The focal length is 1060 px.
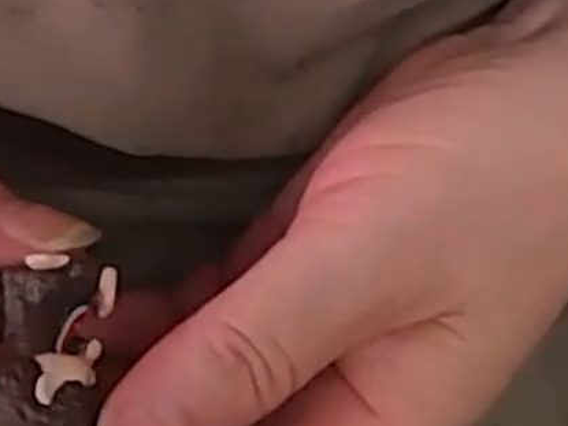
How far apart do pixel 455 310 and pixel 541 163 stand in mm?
31

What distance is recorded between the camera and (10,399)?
0.173 meters

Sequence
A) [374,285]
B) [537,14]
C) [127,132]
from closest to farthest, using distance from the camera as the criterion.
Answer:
[374,285] → [127,132] → [537,14]

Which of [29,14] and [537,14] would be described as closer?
[29,14]

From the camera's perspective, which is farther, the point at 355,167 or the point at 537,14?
the point at 537,14

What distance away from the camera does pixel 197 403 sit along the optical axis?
0.177 m

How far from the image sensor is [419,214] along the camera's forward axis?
0.181 meters

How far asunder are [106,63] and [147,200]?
0.208 ft

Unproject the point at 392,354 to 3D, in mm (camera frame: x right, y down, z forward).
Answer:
(19, 25, 188)

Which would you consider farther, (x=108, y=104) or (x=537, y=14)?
(x=537, y=14)

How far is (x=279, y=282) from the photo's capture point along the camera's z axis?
0.587ft

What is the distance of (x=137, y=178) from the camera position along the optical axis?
0.247 m

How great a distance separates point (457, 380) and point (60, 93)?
88 millimetres

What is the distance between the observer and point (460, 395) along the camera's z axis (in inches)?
7.47

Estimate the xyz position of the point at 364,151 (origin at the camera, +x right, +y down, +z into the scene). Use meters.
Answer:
(0.014, -0.011, 0.188)

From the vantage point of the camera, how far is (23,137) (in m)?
0.245

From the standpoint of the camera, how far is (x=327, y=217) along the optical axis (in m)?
0.183

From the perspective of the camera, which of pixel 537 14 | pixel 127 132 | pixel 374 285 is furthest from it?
pixel 537 14

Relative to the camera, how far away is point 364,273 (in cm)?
17.7

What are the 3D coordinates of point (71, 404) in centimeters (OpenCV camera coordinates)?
(-3.6, 3.3, 17.6)

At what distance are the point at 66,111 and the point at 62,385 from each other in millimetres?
51

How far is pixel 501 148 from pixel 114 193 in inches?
3.78

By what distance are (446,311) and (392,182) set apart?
0.97 inches
